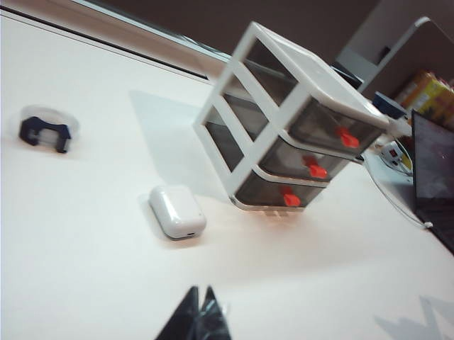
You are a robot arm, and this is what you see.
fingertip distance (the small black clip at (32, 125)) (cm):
25.2
